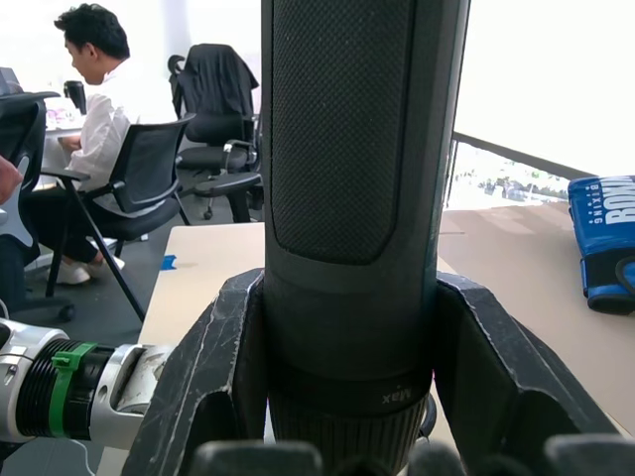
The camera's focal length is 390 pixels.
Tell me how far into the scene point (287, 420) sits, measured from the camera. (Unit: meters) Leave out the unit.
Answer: 0.085
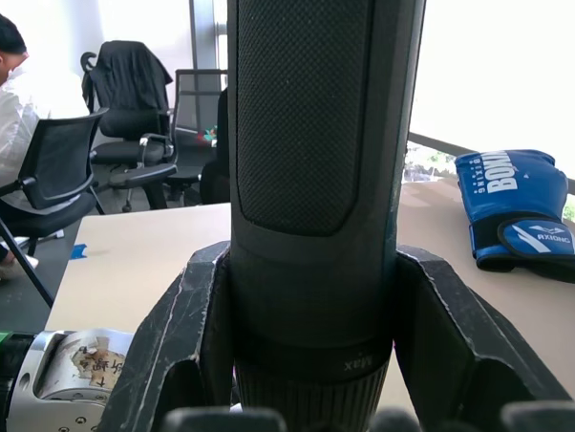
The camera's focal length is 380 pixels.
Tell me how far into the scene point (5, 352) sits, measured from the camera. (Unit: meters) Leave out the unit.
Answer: 0.208
